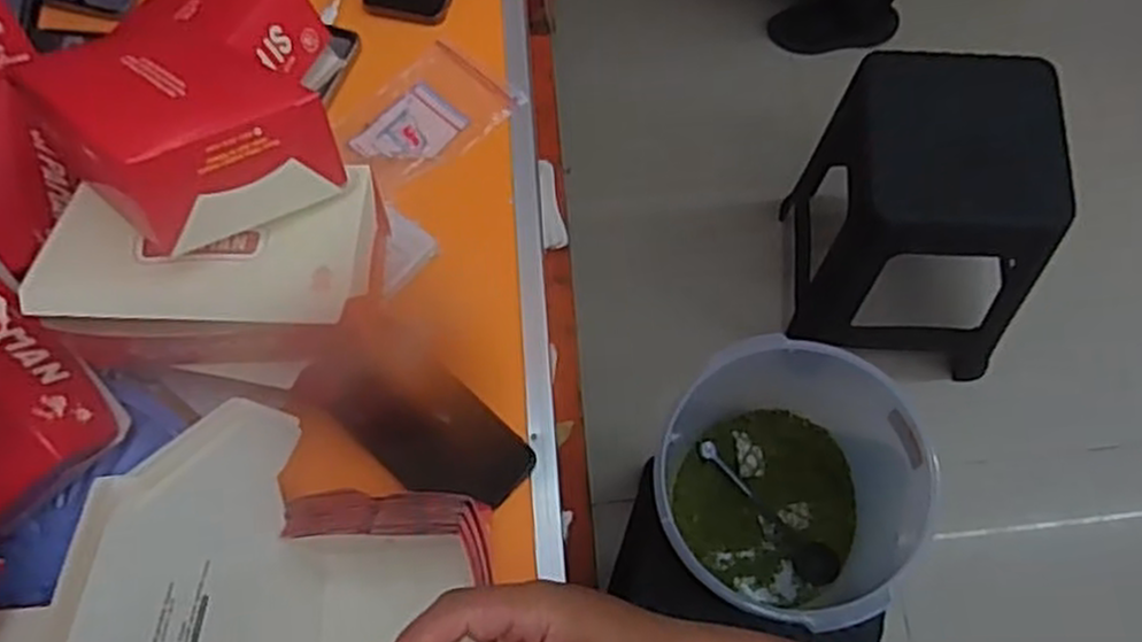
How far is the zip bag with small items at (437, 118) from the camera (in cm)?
73.6
